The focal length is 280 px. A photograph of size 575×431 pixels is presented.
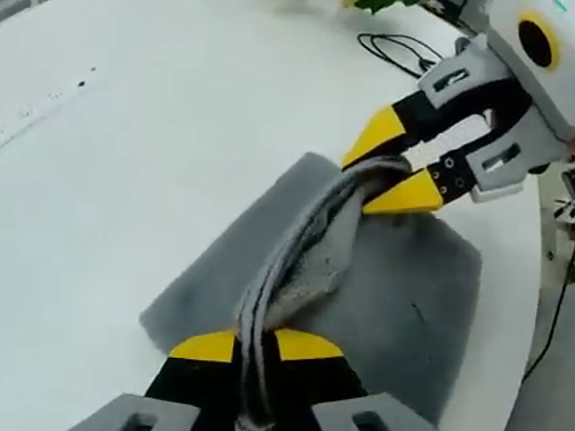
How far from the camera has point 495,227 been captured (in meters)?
0.281

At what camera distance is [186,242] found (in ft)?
0.604

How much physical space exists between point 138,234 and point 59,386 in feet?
0.406

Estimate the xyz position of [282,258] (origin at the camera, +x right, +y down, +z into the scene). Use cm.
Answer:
(-0.2, 1.9, 12.4)

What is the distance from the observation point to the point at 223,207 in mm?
205

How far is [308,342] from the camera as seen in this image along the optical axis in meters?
0.095

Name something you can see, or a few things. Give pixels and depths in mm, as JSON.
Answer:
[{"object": "desk", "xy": [51, 211], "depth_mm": 163}, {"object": "grey towel", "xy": [411, 291], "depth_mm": 144}]

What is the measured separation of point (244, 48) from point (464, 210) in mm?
351

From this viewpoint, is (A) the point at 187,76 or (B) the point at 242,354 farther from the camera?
(A) the point at 187,76

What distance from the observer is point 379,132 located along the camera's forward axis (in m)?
0.161

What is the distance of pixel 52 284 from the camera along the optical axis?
0.455ft

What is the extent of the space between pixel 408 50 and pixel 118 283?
26.98 inches

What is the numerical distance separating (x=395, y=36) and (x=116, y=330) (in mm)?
753

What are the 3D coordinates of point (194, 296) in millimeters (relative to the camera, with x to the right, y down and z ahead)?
(-52, 47, 150)

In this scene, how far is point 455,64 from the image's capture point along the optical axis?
0.133 metres

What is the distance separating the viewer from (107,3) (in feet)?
1.256

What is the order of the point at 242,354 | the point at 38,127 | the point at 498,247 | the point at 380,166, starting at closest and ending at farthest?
1. the point at 242,354
2. the point at 380,166
3. the point at 38,127
4. the point at 498,247

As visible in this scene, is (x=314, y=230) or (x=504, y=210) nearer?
(x=314, y=230)
